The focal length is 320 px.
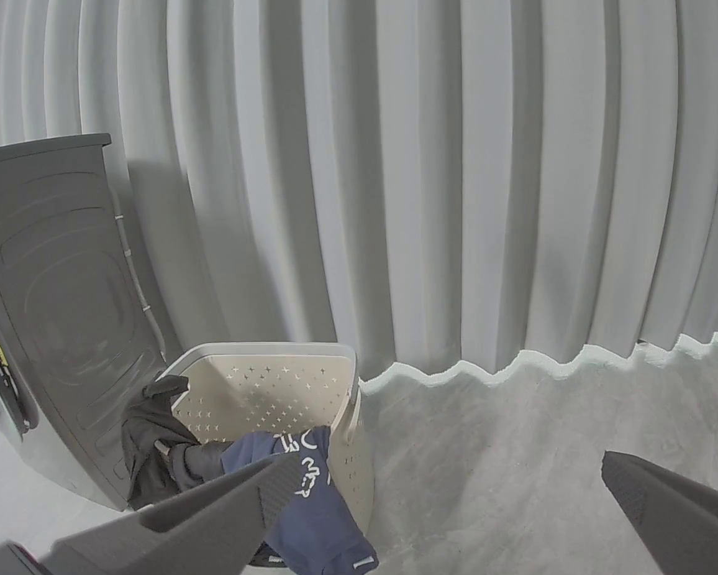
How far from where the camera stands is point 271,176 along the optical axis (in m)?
0.80

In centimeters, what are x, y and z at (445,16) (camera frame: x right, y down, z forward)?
(16.5, -64.6, 61.4)

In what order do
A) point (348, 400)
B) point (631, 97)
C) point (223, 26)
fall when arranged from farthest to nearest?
point (223, 26)
point (631, 97)
point (348, 400)

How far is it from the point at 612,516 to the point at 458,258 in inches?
29.11

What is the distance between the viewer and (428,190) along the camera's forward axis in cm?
76.7

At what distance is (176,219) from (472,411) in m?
1.03

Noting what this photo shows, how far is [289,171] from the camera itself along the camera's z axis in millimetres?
819

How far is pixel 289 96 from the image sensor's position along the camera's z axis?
29.81 inches

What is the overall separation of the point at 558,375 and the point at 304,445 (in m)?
0.86

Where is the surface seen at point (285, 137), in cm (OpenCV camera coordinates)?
(-19.5, -37.0, 78.3)

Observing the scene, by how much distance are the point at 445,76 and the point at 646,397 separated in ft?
3.48

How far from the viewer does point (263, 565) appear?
0.42 metres

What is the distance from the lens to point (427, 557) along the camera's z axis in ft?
1.62

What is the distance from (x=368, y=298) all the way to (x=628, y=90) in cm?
92.6

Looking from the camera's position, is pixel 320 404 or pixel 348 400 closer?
pixel 348 400

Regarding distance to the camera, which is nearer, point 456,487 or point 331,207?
point 456,487

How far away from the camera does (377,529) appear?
0.58 meters

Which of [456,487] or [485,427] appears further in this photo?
[485,427]

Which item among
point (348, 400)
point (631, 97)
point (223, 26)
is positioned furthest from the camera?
point (223, 26)

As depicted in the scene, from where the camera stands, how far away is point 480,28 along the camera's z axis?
610 millimetres

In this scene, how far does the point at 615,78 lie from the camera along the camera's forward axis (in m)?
0.56

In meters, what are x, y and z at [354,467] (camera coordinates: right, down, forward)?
(-0.018, 0.302, 0.513)

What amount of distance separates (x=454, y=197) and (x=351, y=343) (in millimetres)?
520
